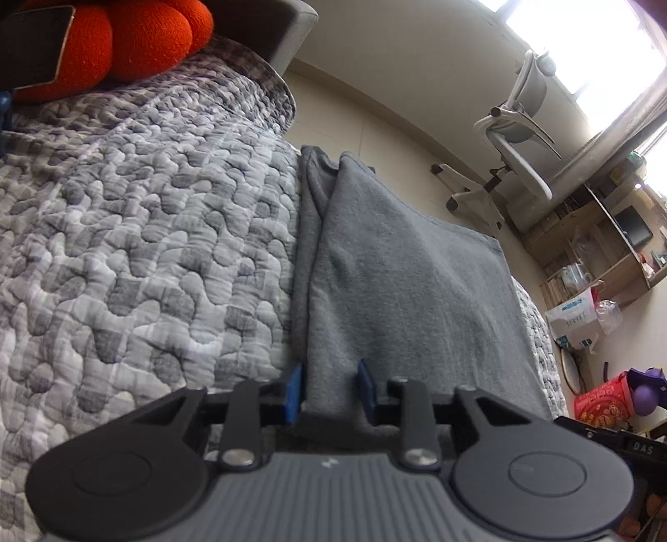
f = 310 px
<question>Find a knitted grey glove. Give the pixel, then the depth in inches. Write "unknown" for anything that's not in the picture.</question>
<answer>unknown</answer>
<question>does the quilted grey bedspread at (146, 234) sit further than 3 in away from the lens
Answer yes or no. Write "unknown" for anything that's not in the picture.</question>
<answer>yes</answer>
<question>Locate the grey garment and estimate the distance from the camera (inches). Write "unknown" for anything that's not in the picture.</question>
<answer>(397, 284), 7.8 in</answer>
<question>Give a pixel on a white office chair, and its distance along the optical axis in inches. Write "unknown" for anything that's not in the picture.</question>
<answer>(517, 137), 55.3 in</answer>
